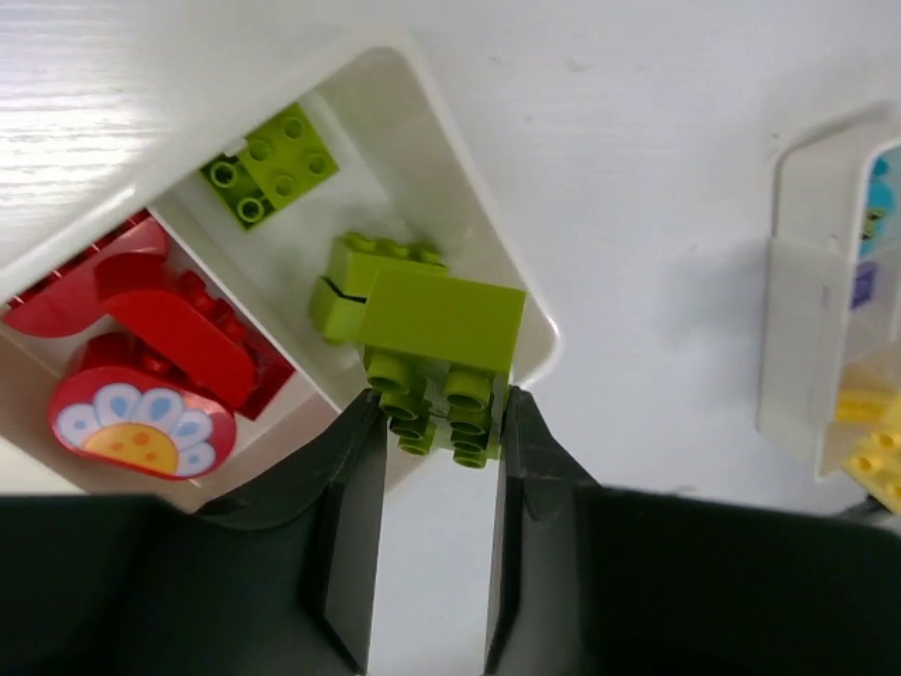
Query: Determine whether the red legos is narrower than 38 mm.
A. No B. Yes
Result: B.
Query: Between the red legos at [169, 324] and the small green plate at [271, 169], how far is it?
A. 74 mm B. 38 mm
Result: A.
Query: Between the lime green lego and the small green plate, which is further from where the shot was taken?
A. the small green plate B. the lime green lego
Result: A.
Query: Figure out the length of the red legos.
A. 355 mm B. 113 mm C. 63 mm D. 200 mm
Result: C.
